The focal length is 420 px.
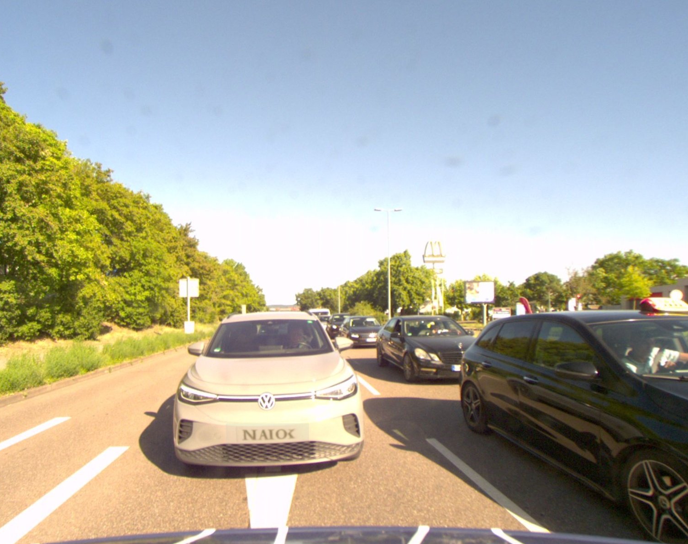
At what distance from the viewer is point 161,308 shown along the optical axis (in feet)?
106

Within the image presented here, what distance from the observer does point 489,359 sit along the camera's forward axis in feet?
17.4

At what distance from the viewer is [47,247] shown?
13456 mm

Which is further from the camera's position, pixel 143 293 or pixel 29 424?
pixel 143 293

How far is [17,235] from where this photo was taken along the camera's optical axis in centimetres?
1242

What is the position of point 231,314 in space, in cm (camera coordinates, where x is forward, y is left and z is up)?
(7415, 2147, -780)

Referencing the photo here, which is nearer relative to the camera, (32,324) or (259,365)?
(259,365)

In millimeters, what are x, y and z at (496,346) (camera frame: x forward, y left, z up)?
(5278, -1770, -920)

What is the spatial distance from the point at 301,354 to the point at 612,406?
2.94 meters

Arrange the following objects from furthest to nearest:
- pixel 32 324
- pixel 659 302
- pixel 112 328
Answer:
pixel 659 302 → pixel 112 328 → pixel 32 324

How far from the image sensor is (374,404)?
7.63 m

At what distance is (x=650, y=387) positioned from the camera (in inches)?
169

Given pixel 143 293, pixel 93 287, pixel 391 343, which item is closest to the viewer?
pixel 391 343

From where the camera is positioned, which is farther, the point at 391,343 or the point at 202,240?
the point at 202,240

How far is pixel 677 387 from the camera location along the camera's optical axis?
3.96 m

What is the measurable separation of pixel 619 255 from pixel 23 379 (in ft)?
260

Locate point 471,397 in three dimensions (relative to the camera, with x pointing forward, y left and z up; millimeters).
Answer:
(5390, -1548, -1601)

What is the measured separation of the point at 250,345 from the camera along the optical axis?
191 inches

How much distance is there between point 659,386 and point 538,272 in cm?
7143

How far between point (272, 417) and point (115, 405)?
5.94 metres

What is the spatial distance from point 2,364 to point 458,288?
77.2 meters

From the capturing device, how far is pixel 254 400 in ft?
11.8

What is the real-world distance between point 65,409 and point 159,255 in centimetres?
2270
